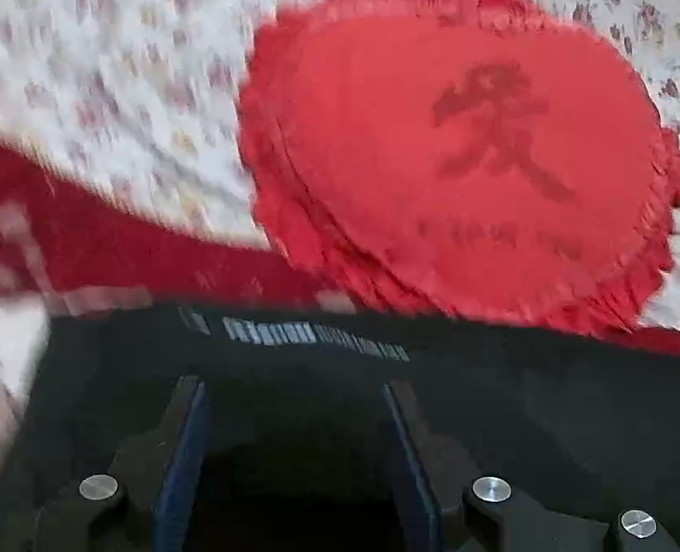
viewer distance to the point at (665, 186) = 0.41 m
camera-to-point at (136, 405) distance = 0.22 m
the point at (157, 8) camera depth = 0.47 m
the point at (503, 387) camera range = 0.26 m
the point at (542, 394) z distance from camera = 0.26 m
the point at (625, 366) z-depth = 0.28 m
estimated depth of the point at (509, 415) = 0.24 m
